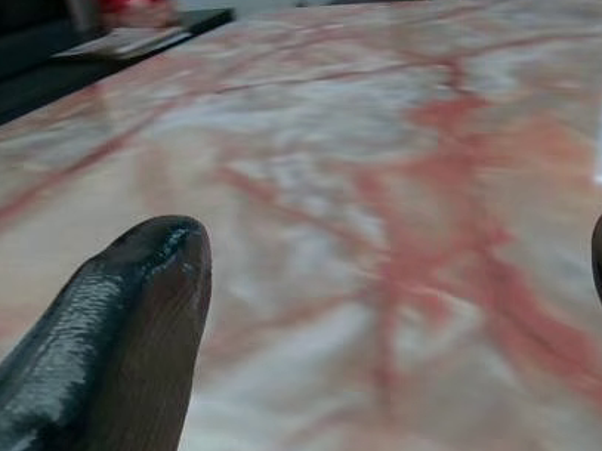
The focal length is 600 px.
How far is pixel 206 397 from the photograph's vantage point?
190 mm

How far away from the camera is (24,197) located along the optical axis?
0.365 m

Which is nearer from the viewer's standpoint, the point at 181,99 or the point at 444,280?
the point at 444,280

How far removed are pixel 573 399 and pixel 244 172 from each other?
22.5 cm

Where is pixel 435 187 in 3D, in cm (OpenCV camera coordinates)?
(6.7, -1.9, 29.4)

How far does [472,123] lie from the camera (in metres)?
0.359

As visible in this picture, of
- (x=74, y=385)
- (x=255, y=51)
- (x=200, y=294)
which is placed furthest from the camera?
(x=255, y=51)

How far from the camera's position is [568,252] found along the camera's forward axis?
228 millimetres

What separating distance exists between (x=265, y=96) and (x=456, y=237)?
259 millimetres

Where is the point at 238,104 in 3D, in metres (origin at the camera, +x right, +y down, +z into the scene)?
(-0.046, -0.091, 0.464)

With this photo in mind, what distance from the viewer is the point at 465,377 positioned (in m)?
0.179

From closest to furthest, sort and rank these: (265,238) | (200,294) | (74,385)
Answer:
(74,385) < (200,294) < (265,238)

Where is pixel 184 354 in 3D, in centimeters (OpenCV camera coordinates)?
(-1.7, 1.9, 8.6)

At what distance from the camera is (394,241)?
254 millimetres

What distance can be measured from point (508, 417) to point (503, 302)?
0.054 metres

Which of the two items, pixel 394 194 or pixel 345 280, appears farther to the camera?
pixel 394 194

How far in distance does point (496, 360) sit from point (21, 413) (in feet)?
0.511

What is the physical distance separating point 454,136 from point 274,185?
0.110 m

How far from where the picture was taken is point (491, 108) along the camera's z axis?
377 mm

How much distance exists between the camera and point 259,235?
10.91 inches

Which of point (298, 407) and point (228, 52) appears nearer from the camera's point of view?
point (298, 407)

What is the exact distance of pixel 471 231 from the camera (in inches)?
9.96

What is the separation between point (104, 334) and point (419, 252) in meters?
0.193
